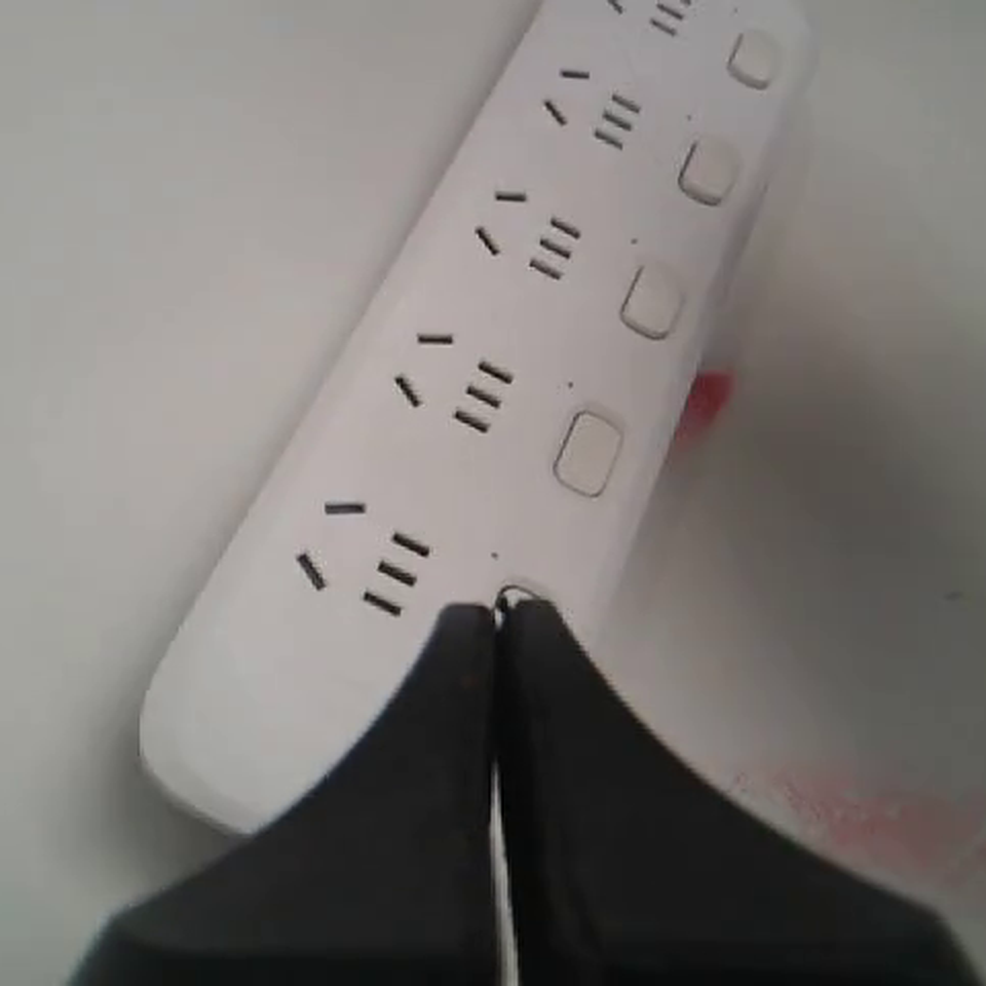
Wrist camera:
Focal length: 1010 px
A string stretched from the switches at column 592, row 454 to the strip at column 372, row 440 would measure 2 inches.
